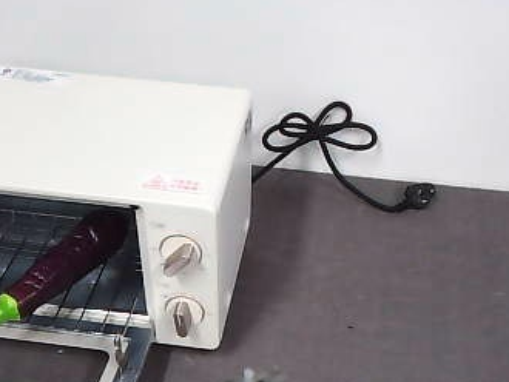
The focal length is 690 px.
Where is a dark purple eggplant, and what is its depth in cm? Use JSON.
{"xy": [57, 268], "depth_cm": 63.7}
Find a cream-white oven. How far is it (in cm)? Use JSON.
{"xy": [51, 113], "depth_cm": 66.7}
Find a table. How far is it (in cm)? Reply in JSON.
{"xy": [482, 330], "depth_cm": 75.6}
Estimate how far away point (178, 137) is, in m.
0.640
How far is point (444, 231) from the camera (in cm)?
88.1
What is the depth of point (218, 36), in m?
0.859
